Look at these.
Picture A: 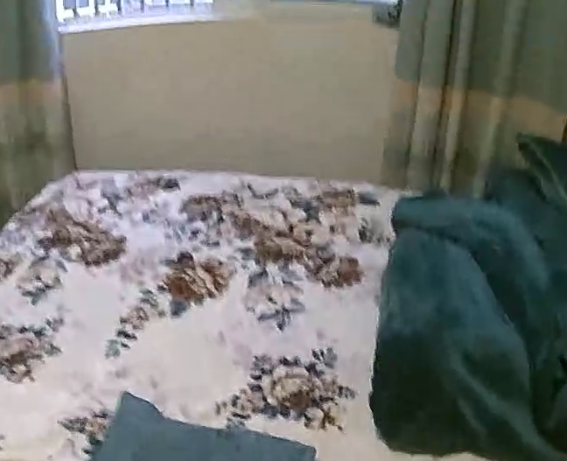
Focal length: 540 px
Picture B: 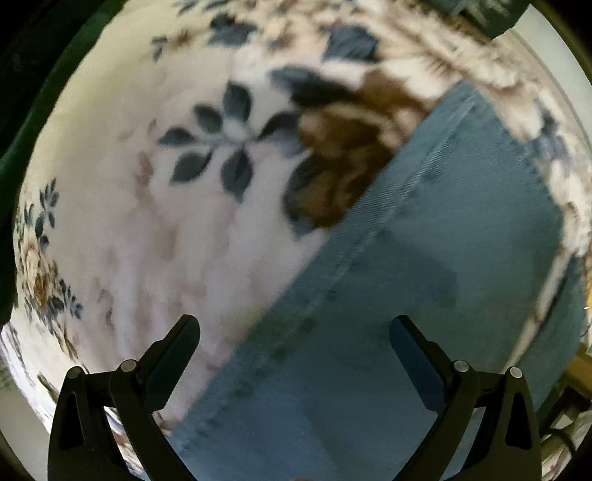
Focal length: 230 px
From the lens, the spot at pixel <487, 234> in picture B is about 0.07 meters away.
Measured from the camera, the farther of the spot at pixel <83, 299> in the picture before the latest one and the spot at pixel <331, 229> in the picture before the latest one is the spot at pixel <331, 229> in the picture before the latest one.
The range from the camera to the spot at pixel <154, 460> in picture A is 0.68 meters.
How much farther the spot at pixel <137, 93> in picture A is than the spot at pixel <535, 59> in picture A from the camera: 0.34 meters.
